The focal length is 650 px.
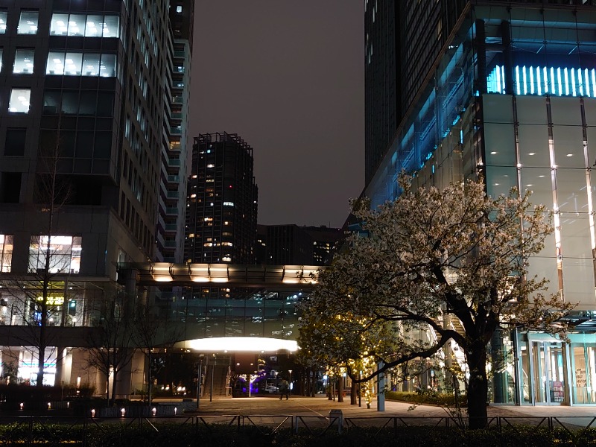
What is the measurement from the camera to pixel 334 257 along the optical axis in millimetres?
26641

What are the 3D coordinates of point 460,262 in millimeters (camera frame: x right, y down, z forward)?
(5979, 1437, 23844)

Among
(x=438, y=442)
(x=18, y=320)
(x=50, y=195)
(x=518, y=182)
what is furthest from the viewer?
(x=18, y=320)

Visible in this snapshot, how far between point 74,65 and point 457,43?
38480 millimetres

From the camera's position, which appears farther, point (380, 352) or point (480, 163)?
point (480, 163)

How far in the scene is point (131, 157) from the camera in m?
72.6

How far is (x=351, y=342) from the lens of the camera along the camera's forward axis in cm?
2003

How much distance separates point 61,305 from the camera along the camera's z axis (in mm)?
55156

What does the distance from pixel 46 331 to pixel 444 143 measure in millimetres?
36053

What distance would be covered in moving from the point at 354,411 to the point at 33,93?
144 ft

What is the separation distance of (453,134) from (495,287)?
81.7ft

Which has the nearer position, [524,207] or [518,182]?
[524,207]

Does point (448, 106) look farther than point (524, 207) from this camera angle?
Yes

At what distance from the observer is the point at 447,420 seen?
22344mm

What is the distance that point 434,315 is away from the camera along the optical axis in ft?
65.5

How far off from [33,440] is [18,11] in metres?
55.4

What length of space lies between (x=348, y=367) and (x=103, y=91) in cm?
5125

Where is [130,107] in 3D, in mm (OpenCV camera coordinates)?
(-18680, -12939, 72500)

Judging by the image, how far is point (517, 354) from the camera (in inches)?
1502

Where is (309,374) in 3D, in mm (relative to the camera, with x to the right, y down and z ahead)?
(1405, 18360, 79000)

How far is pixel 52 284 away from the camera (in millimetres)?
58438

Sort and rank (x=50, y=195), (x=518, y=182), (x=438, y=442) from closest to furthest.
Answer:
(x=438, y=442) → (x=518, y=182) → (x=50, y=195)

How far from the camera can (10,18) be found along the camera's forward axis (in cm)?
6506
